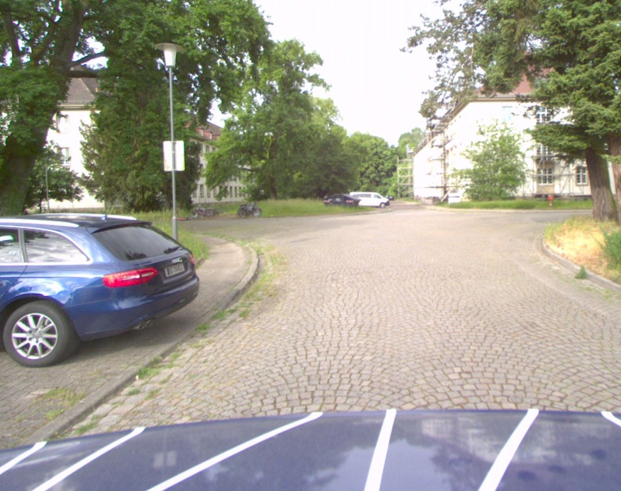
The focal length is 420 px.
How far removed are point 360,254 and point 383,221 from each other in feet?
41.6

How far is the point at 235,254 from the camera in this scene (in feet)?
43.0

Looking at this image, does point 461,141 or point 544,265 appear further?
point 461,141

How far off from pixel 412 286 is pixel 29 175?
69.4 ft

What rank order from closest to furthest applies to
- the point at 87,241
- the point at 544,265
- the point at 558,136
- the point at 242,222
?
1. the point at 87,241
2. the point at 544,265
3. the point at 558,136
4. the point at 242,222

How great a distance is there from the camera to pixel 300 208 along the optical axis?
36359 millimetres

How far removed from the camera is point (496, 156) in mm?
42795

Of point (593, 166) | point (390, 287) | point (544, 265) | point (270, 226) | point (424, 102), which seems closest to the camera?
point (390, 287)

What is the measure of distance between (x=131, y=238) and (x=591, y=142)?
465 inches

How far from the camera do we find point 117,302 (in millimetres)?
4651

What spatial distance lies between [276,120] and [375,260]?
4331 cm

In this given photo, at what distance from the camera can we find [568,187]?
41.9 metres

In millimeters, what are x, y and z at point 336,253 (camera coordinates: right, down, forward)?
(865, 220, 12303)

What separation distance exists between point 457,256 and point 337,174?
59.4 metres

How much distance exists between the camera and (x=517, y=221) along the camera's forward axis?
2156cm

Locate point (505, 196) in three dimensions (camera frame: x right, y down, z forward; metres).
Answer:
(18.55, -4.53, 36.68)

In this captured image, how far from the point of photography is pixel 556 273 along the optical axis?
8096 millimetres

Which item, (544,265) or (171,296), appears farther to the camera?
(544,265)

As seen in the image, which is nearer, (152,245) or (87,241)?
(87,241)

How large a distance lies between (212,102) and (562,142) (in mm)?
24360

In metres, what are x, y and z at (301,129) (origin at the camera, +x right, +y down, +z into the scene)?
(-0.69, -14.55, 52.81)

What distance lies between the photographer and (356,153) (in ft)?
226

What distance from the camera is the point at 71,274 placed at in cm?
453
